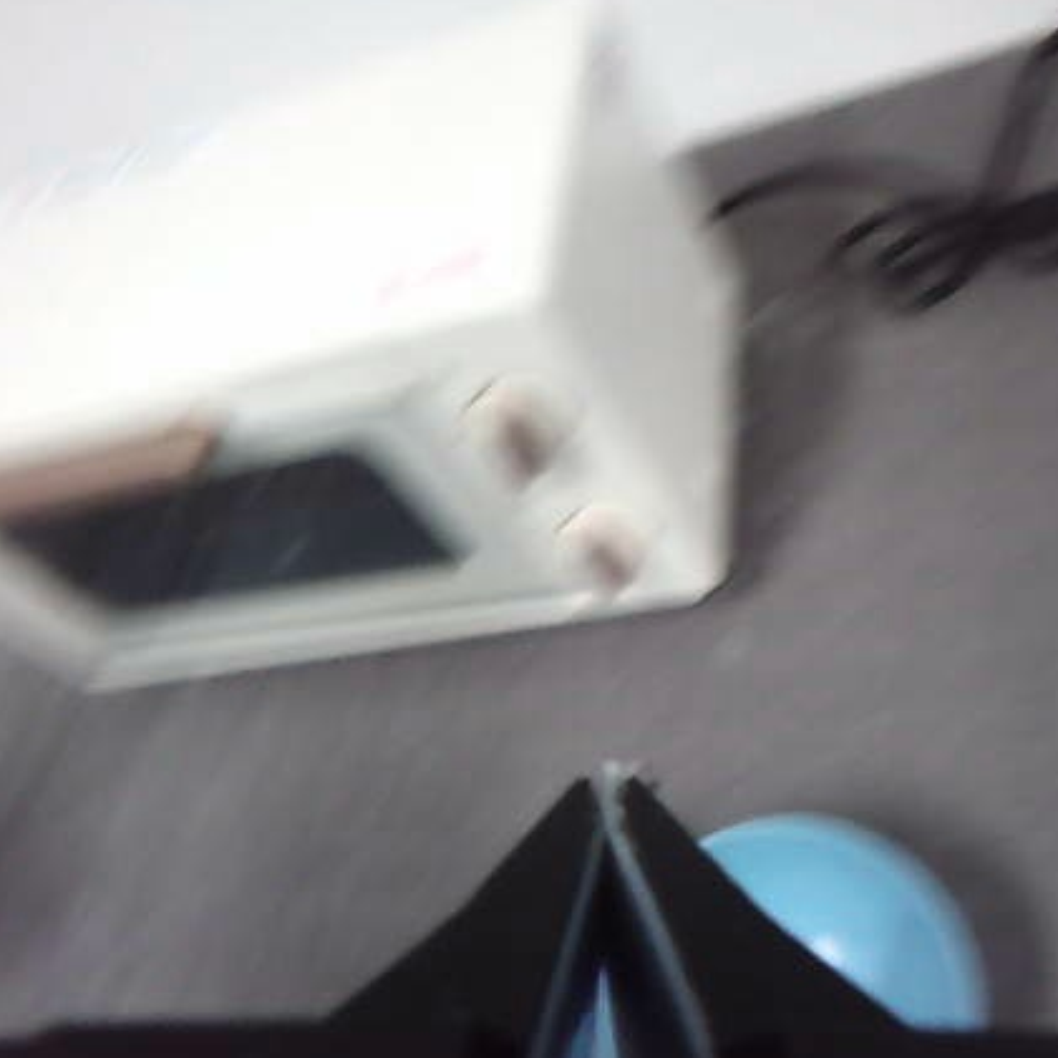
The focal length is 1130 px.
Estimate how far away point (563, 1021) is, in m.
0.091
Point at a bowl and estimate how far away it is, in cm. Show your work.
Pixel: (857, 925)
Opposite edges: (752, 818), (988, 1000)
Size in pixels = sqrt((988 - 752)**2 + (1000 - 818)**2) = 298 px
True size ~ 10.0 cm
Depth = focal length * true size / size in pixels = 1130 * 10.0 / 298 = 37.9 cm
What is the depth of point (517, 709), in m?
0.532
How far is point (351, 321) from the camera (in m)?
0.388
